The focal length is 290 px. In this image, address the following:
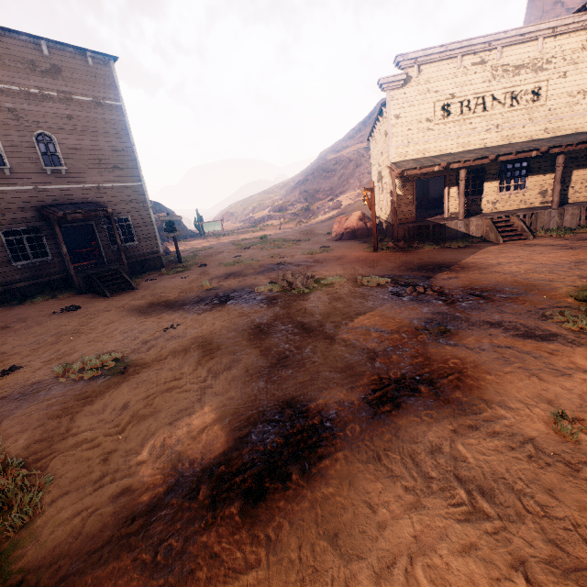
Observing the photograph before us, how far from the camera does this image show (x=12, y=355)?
25.0 ft

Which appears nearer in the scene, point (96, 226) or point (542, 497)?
point (542, 497)

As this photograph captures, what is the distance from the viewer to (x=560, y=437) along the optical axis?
3178mm

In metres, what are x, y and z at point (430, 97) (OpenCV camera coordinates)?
(6.81, -9.73, 14.59)

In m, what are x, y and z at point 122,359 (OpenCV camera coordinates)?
(-3.69, 1.44, 6.34)

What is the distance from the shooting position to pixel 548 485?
8.89 feet

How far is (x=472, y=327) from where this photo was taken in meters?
5.78

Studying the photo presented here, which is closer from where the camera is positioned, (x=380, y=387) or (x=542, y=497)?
(x=542, y=497)

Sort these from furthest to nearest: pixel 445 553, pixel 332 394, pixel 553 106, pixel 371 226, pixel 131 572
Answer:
pixel 371 226 > pixel 553 106 > pixel 332 394 > pixel 131 572 > pixel 445 553

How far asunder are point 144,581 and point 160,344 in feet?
16.3

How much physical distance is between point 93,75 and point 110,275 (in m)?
9.99

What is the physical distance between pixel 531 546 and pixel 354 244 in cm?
1666

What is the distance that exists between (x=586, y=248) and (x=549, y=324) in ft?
24.2

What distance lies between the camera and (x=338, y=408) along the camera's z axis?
4086 mm

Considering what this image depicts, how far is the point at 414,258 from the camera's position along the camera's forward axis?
12.3 meters

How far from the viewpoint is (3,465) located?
3.86 metres

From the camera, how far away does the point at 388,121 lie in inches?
597

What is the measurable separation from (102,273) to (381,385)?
46.5 feet

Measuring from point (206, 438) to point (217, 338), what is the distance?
3.11 meters

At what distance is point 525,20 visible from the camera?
73062 mm

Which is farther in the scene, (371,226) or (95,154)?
(371,226)

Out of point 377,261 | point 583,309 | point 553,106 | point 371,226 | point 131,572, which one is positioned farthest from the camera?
point 371,226

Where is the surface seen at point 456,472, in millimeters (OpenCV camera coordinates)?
(1634, 1799, 2945)
